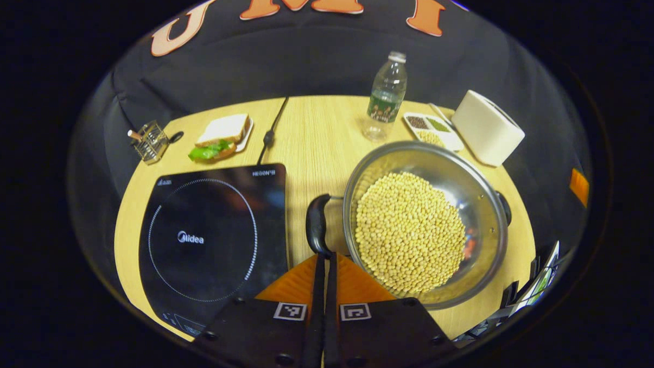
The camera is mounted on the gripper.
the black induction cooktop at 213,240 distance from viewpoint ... 0.162m.
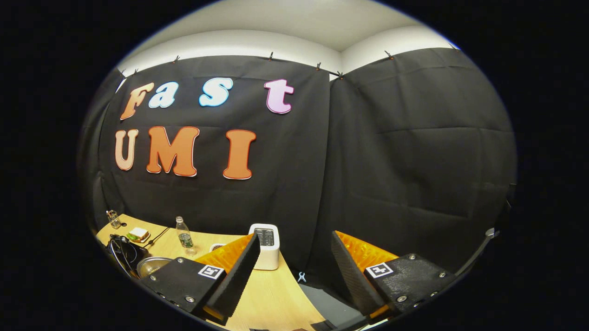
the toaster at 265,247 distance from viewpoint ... 0.451m.
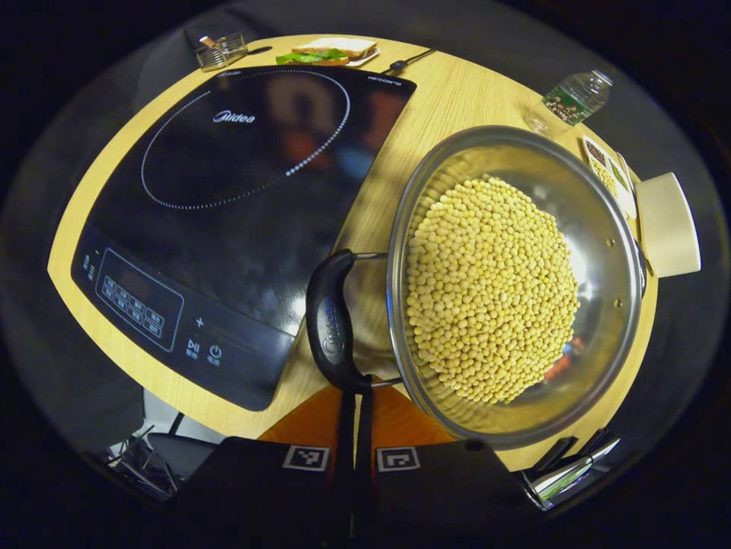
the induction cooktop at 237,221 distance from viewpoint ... 0.137m.
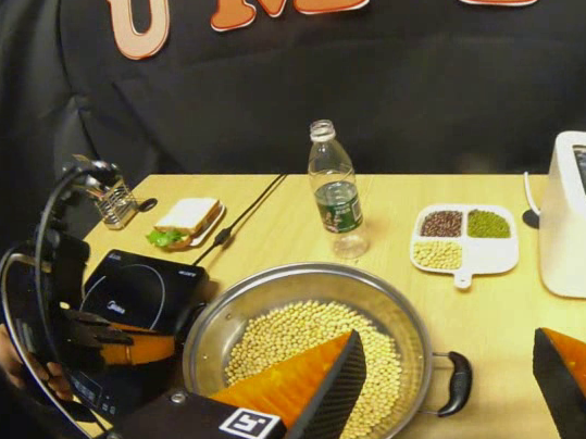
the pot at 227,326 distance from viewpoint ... 0.438m.
